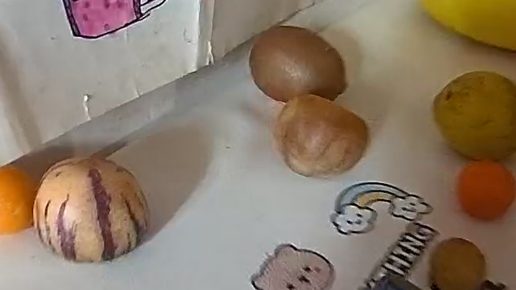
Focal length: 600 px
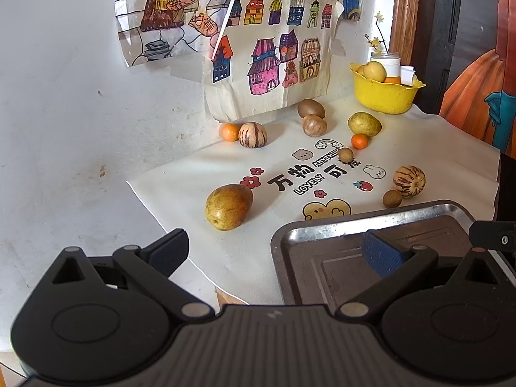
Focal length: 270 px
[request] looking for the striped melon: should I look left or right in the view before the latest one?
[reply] left
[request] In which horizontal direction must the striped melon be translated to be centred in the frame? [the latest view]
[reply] left
